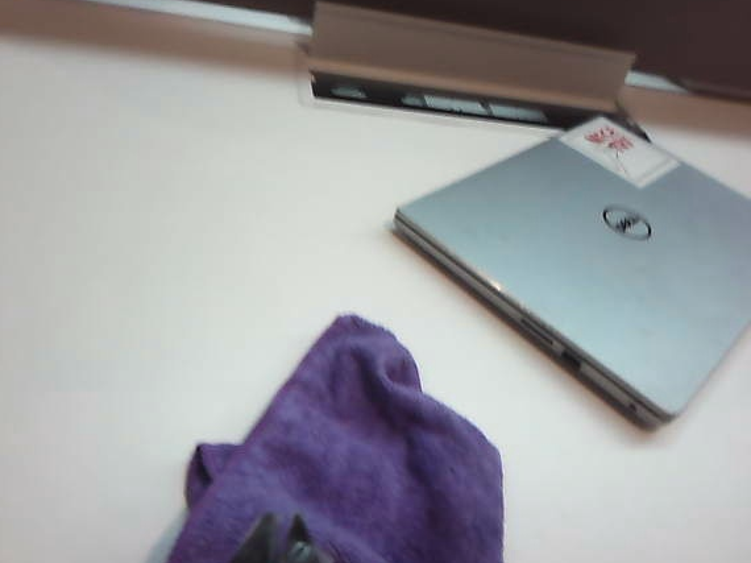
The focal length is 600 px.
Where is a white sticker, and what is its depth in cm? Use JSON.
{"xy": [600, 139], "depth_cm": 58.6}
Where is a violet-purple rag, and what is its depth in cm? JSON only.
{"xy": [391, 480], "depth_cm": 29.4}
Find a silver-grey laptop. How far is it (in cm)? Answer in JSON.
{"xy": [594, 237], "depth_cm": 46.2}
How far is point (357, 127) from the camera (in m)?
0.556
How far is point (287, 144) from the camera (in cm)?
51.0
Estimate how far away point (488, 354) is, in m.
0.382
